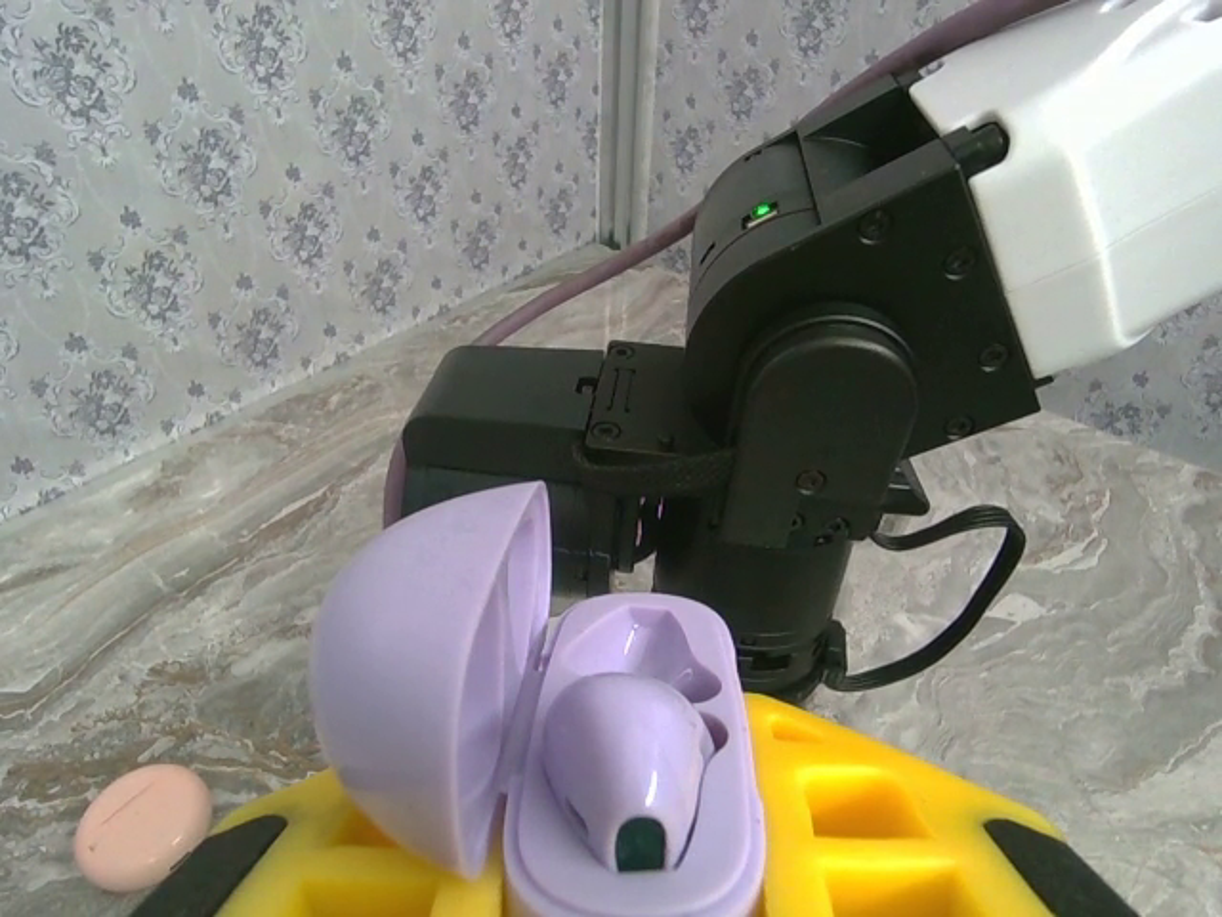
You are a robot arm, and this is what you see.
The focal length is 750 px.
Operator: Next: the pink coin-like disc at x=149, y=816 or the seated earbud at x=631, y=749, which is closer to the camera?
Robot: seated earbud
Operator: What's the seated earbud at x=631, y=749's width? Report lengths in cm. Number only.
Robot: 1.3
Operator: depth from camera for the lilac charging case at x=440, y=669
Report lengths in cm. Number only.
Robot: 5.5
